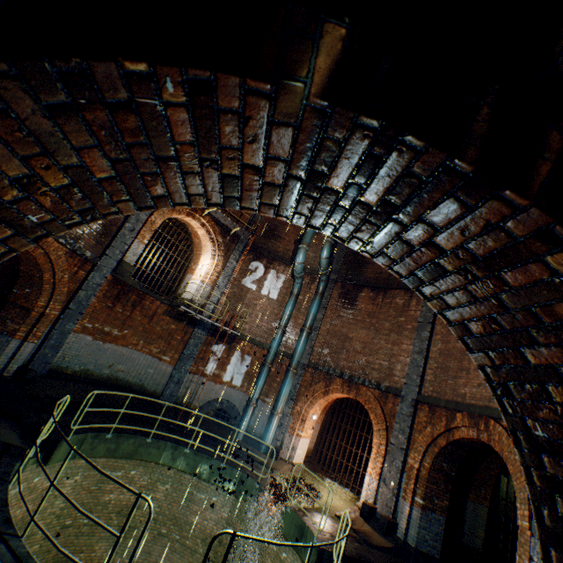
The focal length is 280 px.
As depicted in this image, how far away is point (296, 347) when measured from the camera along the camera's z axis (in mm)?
14672

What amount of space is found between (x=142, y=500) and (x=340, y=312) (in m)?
11.4

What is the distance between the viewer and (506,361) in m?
1.26

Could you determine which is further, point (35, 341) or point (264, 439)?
point (264, 439)

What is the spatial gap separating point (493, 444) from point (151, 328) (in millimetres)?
13237

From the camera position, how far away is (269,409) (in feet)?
46.1

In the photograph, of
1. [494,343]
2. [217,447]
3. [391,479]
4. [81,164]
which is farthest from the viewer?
[217,447]

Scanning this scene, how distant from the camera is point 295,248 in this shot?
17094mm

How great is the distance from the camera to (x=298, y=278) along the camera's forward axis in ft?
50.6

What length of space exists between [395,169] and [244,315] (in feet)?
48.9

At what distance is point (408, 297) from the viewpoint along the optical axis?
44.5 feet

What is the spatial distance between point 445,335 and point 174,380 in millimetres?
12107

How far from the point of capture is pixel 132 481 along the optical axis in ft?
31.7

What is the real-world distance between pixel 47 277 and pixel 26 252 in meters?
0.97

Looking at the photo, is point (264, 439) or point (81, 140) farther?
point (264, 439)

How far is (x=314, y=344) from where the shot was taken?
14945 millimetres

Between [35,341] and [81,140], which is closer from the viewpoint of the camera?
[81,140]

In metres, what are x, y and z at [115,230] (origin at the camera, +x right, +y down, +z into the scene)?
(-6.52, -2.02, 11.06)

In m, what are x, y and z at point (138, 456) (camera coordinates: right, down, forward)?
(-4.85, 5.95, 9.55)

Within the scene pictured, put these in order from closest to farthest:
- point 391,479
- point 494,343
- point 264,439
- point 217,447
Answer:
point 494,343
point 391,479
point 217,447
point 264,439

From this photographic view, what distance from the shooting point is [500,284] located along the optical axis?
1.06m

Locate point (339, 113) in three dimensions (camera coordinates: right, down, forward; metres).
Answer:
(0.17, -0.49, 0.82)

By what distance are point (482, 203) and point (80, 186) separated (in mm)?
1474
